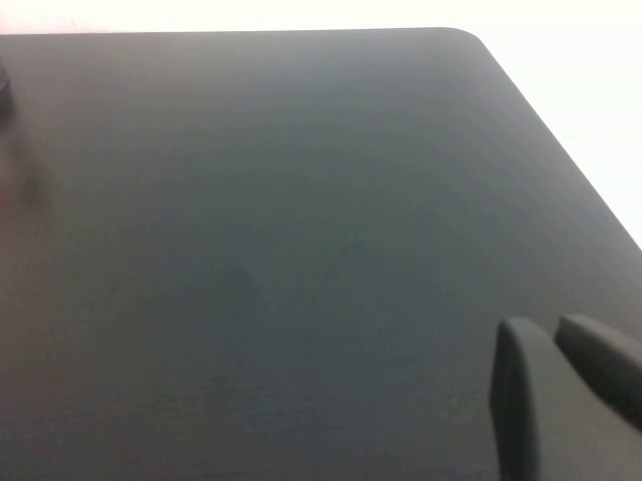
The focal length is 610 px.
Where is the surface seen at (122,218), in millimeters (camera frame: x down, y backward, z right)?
(-21, -374, -120)

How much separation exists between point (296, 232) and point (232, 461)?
0.154m

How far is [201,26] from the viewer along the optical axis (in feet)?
1.941

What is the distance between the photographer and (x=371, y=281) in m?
0.344

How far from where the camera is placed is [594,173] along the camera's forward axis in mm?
546

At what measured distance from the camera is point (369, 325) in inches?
12.56

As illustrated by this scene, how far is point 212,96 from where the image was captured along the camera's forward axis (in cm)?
49.9

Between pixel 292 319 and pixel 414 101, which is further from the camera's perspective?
pixel 414 101

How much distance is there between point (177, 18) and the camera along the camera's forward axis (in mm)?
586

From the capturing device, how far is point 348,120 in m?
0.480

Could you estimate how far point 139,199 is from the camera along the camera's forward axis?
1.274ft

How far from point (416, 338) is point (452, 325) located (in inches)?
0.90

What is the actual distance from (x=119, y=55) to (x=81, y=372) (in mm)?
357

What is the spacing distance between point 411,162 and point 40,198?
249 mm

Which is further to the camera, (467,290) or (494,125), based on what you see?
(494,125)

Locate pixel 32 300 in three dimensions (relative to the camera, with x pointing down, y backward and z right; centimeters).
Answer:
(2.4, -31.9, -14.9)

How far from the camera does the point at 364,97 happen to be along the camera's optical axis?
0.513m

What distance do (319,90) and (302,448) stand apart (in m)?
0.338

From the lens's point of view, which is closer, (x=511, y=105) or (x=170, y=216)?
(x=170, y=216)

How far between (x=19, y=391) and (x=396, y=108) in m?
0.350

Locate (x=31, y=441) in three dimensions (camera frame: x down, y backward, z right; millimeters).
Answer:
(80, -260, -122)
